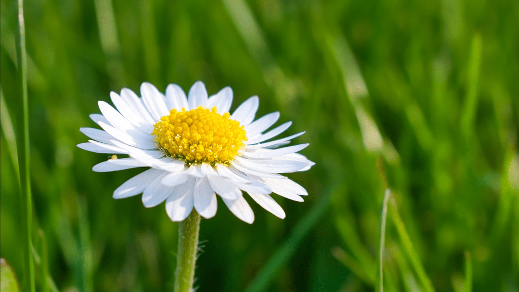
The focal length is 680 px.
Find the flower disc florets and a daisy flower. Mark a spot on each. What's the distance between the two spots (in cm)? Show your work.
Flower disc florets: pixel (200, 135), depth ≈ 6.6 cm
Daisy flower: pixel (195, 151), depth ≈ 6.5 cm
Offset across the image ≈ 0.2 cm
Depth offset = 6.6 - 6.5 = 0.1 cm
Total distance = √(offset across the image² + depth offset²) = √(0.2² + 0.1²) = 0.2 cm
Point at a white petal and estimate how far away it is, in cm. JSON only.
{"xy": [272, 165], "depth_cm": 6.5}
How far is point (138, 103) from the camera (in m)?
0.07
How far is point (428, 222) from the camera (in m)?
0.10
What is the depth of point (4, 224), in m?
0.08
